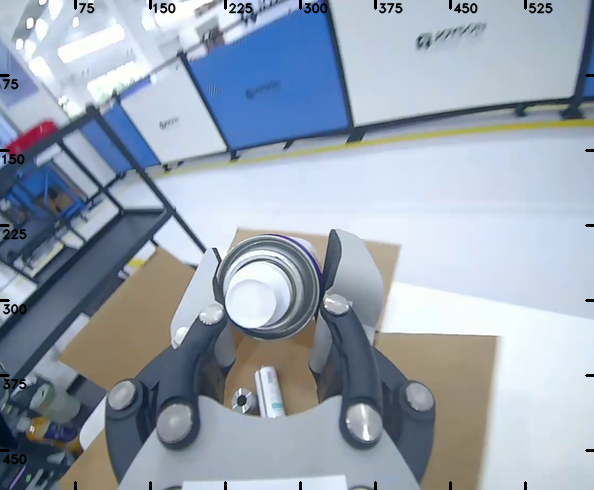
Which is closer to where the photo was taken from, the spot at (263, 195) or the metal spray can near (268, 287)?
The metal spray can near (268, 287)

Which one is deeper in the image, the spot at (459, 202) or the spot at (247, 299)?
The spot at (459, 202)

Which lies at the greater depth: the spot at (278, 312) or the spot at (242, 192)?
The spot at (242, 192)

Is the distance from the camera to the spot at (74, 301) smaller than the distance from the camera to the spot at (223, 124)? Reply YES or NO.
YES

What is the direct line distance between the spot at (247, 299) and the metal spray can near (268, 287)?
Approx. 0.008 m

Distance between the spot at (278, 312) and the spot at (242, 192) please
Approx. 2.388 m

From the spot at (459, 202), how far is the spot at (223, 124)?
Approx. 2.447 m

